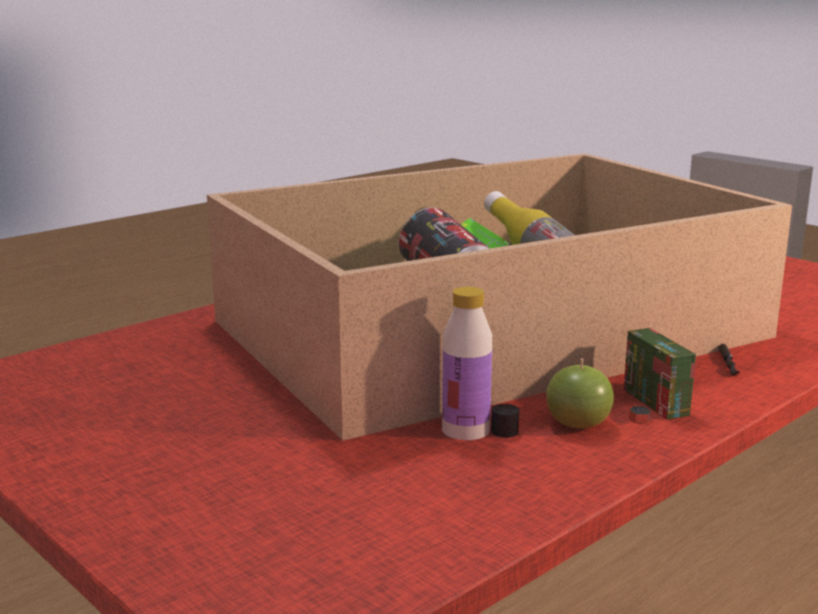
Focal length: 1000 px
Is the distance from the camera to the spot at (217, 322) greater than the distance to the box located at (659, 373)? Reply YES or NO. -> YES
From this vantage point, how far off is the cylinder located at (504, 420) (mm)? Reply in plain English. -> It's 987 millimetres away.
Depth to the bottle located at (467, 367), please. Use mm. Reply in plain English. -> Around 964 millimetres.
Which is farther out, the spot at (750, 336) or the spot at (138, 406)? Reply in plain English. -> Probably the spot at (750, 336).
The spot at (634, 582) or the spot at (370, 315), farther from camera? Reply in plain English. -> The spot at (634, 582) is farther.
